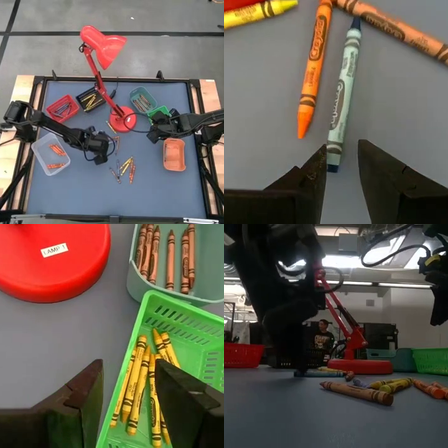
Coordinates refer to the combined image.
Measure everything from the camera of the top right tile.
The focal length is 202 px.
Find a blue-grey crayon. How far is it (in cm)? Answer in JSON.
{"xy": [343, 93], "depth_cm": 11.3}
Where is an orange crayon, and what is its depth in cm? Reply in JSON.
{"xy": [311, 74], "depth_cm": 11.6}
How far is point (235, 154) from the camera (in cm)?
12.0
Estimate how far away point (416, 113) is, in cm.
11.4
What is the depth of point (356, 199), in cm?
11.1
